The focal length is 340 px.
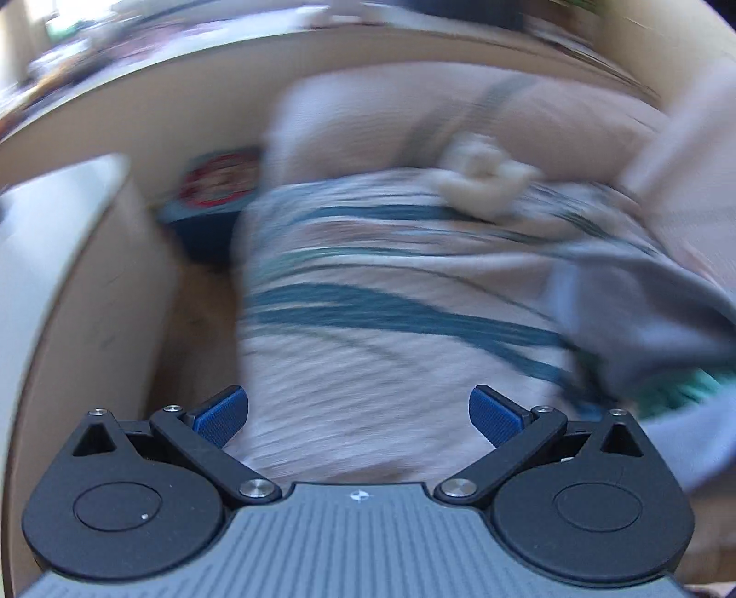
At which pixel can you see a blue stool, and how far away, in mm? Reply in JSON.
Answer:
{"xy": [212, 193], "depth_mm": 663}

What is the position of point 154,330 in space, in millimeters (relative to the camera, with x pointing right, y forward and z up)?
(-330, 496, -37)

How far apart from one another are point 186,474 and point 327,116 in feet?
1.63

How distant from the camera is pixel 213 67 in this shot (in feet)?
1.86

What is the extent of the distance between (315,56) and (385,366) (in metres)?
0.66

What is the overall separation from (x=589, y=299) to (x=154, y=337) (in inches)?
22.89

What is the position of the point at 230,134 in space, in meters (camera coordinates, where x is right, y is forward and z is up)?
(-0.308, 0.728, 0.424)

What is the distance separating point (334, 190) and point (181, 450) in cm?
37.4

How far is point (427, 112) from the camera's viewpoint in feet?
1.41

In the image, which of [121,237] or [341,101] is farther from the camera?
[341,101]

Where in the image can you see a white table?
(42, 276)

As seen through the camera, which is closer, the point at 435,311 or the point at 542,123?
the point at 435,311

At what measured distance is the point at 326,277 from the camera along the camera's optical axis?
1.051 feet

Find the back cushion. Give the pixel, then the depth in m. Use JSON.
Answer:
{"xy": [414, 115], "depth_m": 0.430}

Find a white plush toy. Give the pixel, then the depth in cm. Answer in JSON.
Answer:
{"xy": [483, 184], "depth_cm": 35.1}

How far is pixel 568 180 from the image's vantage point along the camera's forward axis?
17.54 inches

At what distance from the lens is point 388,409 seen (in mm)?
259

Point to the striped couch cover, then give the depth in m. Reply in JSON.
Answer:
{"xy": [368, 322], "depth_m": 0.296}

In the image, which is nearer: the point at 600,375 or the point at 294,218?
the point at 600,375

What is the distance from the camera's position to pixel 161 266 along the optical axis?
1.720ft

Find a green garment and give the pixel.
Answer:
[681,391]

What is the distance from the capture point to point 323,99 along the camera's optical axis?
0.47 metres

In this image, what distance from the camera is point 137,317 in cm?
44.9
